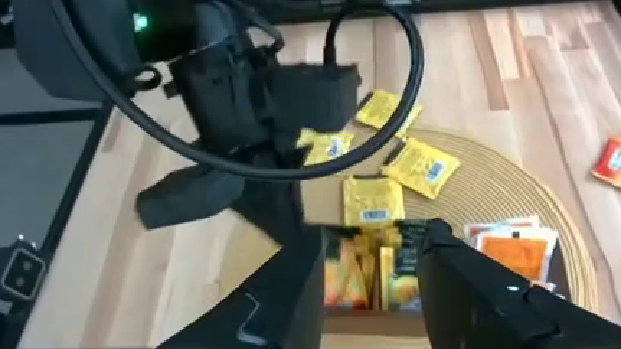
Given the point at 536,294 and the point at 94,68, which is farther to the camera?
the point at 94,68

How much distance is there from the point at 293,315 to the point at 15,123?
223.7 centimetres

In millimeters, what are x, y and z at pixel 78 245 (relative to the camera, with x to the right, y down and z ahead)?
(-265, 82, 552)

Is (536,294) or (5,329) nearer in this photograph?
(536,294)

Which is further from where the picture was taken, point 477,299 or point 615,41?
point 615,41

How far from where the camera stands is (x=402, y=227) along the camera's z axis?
42.1 centimetres

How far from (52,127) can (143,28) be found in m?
1.92

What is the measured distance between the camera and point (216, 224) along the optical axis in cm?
54.2

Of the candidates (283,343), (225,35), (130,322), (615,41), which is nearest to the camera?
(283,343)

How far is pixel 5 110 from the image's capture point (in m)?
2.01

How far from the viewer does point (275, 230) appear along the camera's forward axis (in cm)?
33.3

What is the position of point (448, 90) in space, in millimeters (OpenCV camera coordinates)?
(181, -110, 606)

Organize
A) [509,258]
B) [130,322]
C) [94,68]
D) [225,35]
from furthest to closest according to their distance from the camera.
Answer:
[130,322]
[509,258]
[225,35]
[94,68]

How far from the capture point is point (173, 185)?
0.829 feet

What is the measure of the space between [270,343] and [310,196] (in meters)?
0.48

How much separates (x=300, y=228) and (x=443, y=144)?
0.28m

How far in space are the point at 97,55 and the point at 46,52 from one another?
2.5 cm

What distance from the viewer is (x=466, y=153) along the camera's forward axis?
54.2 centimetres

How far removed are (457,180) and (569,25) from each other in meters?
0.32

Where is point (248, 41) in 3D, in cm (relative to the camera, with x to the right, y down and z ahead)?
(-3.8, -8.3, 29.5)

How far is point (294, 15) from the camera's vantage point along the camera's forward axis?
2.367 ft

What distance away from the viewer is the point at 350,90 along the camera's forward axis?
0.932ft

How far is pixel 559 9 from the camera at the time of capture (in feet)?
2.18
